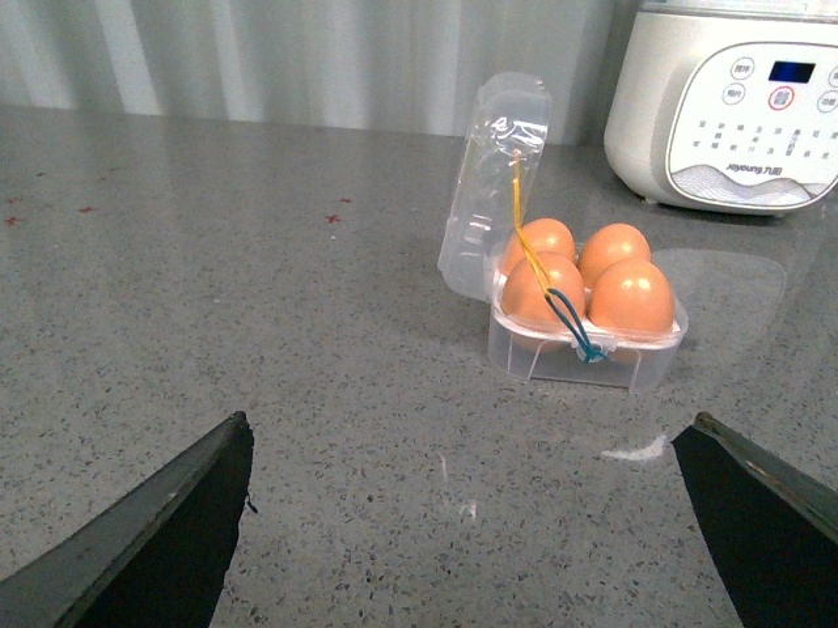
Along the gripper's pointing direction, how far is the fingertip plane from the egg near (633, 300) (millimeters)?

142 millimeters.

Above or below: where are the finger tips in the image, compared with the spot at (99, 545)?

The finger tips appear above the spot at (99, 545) in the image.

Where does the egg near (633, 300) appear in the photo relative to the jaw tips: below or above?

In the photo, the egg near (633, 300) is above the jaw tips.

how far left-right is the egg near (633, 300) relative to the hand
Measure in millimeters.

Best guess: 93 millimeters right.

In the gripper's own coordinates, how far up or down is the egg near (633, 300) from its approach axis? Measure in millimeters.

Move 46 millimeters down.

